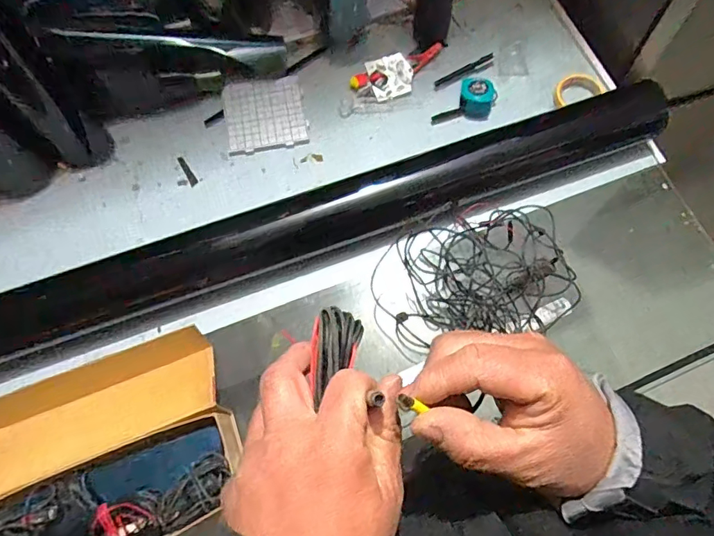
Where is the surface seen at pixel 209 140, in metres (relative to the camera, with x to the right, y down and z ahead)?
(-0.268, -0.234, 0.909)

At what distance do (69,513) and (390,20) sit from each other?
1003 mm

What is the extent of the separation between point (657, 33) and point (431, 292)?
63.8cm

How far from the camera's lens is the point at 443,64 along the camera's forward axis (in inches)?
36.74

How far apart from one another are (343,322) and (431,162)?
69.8 cm

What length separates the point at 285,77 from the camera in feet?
3.078

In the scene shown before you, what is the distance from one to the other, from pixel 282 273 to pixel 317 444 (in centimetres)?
73.1

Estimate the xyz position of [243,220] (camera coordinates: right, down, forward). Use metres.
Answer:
(-0.209, -0.089, 0.917)

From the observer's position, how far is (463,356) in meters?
0.241

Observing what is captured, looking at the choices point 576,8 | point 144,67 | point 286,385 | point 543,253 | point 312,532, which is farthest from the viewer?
point 576,8

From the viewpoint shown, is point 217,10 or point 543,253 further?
point 217,10

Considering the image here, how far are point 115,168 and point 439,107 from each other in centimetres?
60.3

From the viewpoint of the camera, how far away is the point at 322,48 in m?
0.940

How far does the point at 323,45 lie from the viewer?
931 millimetres

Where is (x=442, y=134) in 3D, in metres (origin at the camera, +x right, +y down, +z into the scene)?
(0.167, -0.257, 0.910)

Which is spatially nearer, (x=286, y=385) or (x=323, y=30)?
(x=286, y=385)

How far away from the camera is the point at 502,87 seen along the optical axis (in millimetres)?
927

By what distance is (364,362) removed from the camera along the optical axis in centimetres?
78.3

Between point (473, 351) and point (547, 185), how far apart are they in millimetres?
801

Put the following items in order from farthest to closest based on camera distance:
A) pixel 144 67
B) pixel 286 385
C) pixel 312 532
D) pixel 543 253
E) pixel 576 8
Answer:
1. pixel 576 8
2. pixel 144 67
3. pixel 543 253
4. pixel 286 385
5. pixel 312 532

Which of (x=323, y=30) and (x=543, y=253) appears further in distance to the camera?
(x=323, y=30)

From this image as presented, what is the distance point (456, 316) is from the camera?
30.39 inches

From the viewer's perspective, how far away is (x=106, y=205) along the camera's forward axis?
88.8 cm
